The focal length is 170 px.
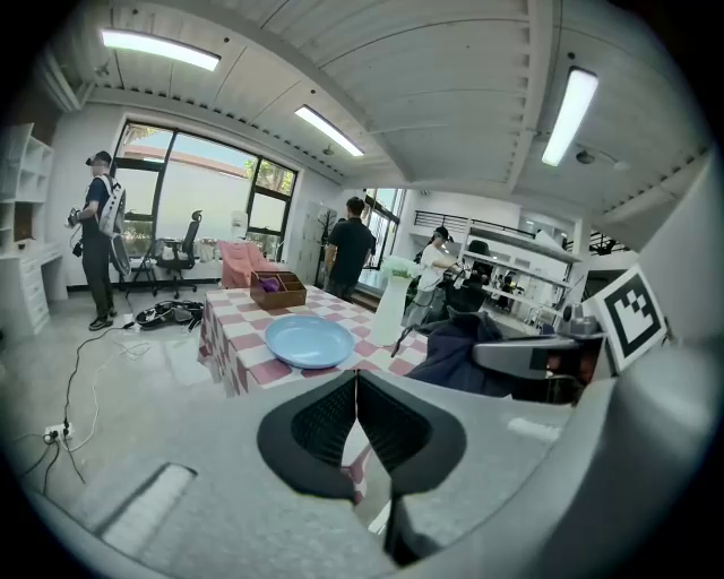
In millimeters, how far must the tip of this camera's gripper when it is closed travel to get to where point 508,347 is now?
131

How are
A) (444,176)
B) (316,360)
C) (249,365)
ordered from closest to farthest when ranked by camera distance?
(249,365), (316,360), (444,176)

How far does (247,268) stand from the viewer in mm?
2076

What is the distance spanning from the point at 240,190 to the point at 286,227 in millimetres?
1262

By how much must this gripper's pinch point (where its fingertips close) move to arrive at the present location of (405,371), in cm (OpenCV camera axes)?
(12.4, 17.9, 32.7)

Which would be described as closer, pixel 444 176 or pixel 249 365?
pixel 249 365

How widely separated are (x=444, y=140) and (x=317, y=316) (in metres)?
2.819

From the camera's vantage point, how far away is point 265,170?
2.862m

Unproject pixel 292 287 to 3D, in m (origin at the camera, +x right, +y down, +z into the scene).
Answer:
(-0.287, 0.000, 0.726)

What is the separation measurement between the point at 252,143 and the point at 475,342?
157.13 inches

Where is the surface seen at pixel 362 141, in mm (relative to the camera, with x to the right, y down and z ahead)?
(81, -2455, 2365)

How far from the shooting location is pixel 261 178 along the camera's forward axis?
9.414 feet

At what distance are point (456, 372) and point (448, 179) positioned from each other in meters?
3.693

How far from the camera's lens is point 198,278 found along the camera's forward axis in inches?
90.95

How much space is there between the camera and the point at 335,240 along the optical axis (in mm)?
1657

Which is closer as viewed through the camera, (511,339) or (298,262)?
(511,339)

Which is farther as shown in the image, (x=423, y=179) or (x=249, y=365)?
(x=423, y=179)

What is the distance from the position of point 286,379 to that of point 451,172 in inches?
145.04

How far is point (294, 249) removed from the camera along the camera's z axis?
3.458 m

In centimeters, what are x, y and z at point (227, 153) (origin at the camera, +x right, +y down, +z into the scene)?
(-235.8, -245.2, 217.2)

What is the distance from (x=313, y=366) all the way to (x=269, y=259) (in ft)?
12.313

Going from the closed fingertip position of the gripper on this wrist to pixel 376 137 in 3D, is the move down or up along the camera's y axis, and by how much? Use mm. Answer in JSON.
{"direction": "up", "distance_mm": 2207}

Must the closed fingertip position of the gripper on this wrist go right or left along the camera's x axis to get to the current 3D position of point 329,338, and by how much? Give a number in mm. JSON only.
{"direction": "left", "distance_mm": 94}

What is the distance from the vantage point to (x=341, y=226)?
1635 millimetres

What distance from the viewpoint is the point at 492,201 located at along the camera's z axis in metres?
3.605

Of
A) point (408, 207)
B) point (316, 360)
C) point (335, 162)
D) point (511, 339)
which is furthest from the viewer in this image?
point (408, 207)

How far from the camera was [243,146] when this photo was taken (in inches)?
88.71
